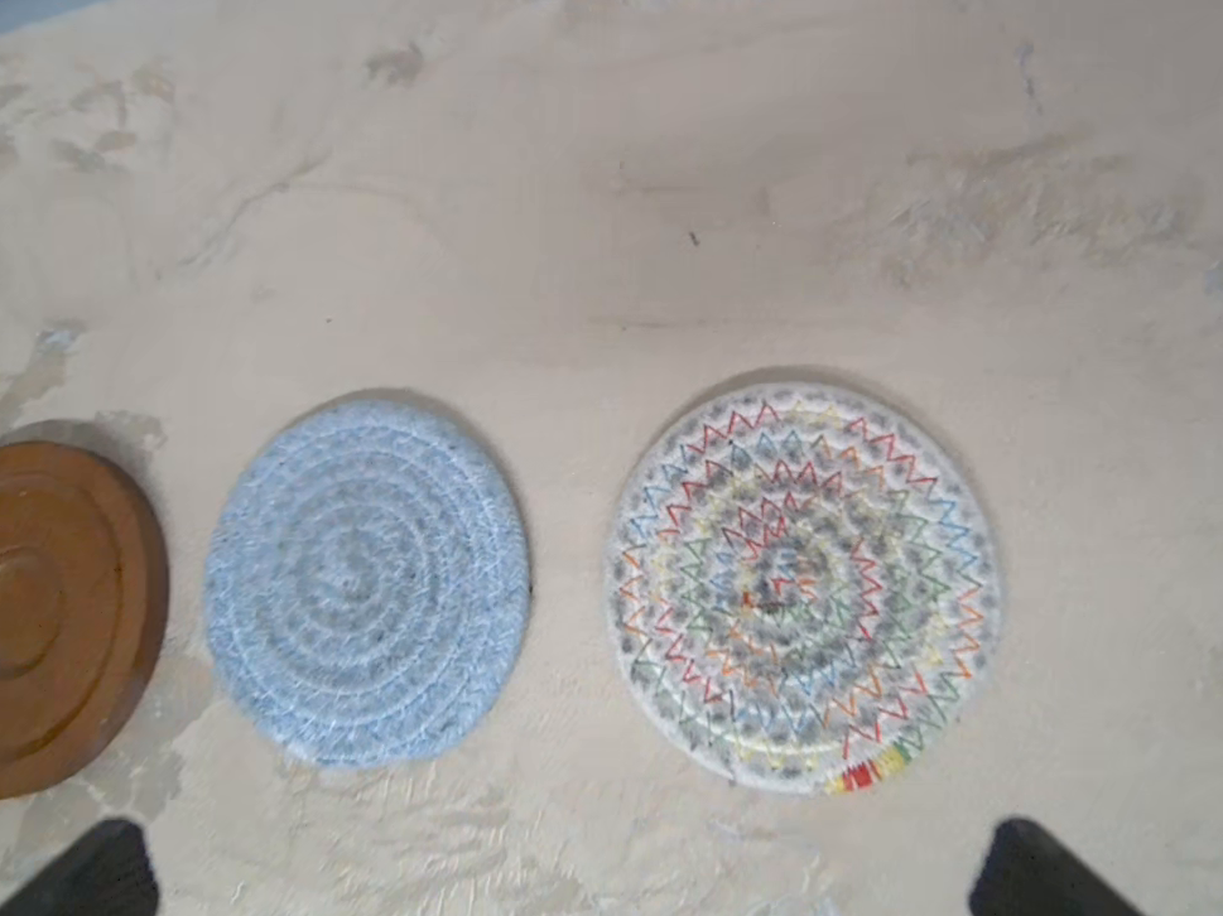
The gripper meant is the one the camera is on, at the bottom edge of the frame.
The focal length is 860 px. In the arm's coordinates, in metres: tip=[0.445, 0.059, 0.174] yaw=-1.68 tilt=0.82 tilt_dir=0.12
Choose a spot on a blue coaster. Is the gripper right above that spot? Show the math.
Blue coaster: at (365, 598)
Going straight down, the gripper lands at: (685, 771)
Offset right in the picture ≈ -0.095 m
Offset up in the picture ≈ 0.046 m
Picture right, in the arm's axes = (cos(yaw), sin(yaw)) = (cos(-1.68), sin(-1.68)) = (-0.109, -0.994)
Picture up, in the arm's axes = (-sin(yaw), cos(yaw)) = (0.994, -0.109)
Move = offset right * picture right + offset up * picture up = -0.095 * (-0.109, -0.994) + 0.046 * (0.994, -0.109) = (0.056, 0.089) m
Target = tip + move = (0.445, 0.059) + (0.056, 0.089) = (0.501, 0.148) m
Distance to move = sqrt(0.056^2 + 0.089^2) = 0.105 m
Lined up (within 0.02 m)? 0.105 >= 0.02, so no
